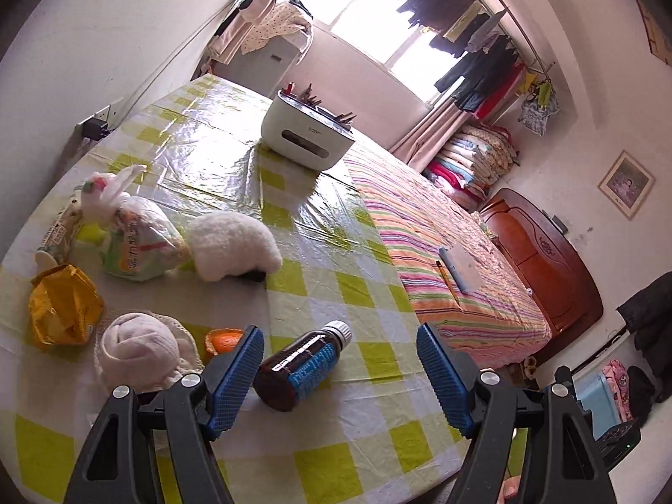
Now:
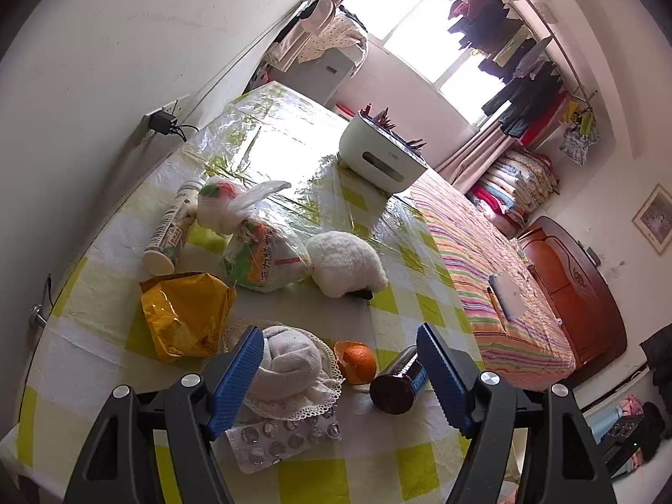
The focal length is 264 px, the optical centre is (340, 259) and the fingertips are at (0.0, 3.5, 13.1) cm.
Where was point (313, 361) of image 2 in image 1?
[157, 348]
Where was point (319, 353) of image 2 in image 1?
[175, 341]
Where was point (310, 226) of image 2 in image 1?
[207, 211]
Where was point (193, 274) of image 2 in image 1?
[63, 267]
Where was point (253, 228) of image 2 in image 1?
[122, 218]
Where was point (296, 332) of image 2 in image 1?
[150, 318]
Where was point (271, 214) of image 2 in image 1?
[141, 202]
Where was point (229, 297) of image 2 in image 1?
[87, 286]
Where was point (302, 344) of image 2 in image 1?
[146, 330]
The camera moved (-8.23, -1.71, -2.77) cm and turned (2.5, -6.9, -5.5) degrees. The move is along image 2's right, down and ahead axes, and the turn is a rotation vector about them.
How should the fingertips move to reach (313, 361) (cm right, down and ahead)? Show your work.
In image 1: (157, 348)
Lens distortion: too large to triangulate
Depth ≈ 16.3 cm
Right of the camera ≈ -1.8 cm
Down from the camera ≈ 6.7 cm
Offset = (right, down, depth) - fingertips = (-1.8, 6.7, 16.3) - (0.0, 3.5, 13.1) = (-1.8, 3.2, 3.2) cm
If I closed now, would that point be between the fingertips? no
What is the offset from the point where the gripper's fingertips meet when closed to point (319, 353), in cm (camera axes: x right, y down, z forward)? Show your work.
In image 1: (175, 341)
Lens distortion: too large to triangulate
Depth ≈ 18.8 cm
Right of the camera ≈ -1.6 cm
Down from the camera ≈ 7.1 cm
Offset = (right, down, depth) - fingertips = (-1.6, 7.1, 18.8) - (0.0, 3.5, 13.1) = (-1.6, 3.6, 5.7) cm
If I closed now, would that point be between the fingertips? no
